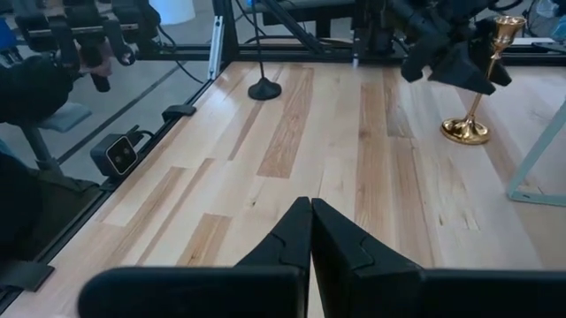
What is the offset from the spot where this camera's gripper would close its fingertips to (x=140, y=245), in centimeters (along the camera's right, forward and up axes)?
(-16.7, 20.2, -7.3)

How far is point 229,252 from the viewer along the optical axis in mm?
298

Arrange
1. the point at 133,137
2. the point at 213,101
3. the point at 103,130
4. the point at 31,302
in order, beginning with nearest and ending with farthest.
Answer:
the point at 31,302
the point at 133,137
the point at 213,101
the point at 103,130

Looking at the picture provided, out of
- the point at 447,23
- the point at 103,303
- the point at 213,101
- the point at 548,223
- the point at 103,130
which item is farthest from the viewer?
the point at 103,130

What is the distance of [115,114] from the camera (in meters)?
2.023

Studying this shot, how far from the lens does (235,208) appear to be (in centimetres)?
34.2

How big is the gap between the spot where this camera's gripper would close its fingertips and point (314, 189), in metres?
0.253

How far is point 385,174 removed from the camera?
37.1 cm

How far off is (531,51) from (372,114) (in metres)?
0.419

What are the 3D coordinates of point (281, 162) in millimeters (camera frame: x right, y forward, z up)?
(-2, 401, -3)

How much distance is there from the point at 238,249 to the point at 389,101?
1.230 ft

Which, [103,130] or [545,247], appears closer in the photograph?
[545,247]

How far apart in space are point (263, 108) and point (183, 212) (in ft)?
0.826

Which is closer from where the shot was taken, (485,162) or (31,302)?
(31,302)

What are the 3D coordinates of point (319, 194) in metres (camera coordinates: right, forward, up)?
(0.044, 0.352, -0.041)

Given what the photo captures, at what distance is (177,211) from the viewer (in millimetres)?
345

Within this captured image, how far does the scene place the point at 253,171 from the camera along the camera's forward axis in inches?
15.44

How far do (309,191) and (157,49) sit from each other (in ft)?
2.026

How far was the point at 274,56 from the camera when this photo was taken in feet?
2.245

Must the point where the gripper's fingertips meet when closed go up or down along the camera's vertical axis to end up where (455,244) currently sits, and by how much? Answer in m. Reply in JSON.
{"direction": "down", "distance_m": 0.066}

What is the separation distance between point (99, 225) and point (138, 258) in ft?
0.257

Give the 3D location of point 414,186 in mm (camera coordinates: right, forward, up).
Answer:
(161, 352, -32)

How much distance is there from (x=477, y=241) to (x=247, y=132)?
33.5 centimetres

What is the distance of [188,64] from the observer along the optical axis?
713 mm

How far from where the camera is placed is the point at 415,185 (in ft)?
1.162

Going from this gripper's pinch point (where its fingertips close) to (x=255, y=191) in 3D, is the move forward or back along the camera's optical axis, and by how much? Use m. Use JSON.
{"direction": "forward", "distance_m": 0.255}

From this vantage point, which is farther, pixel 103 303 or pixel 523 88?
pixel 523 88
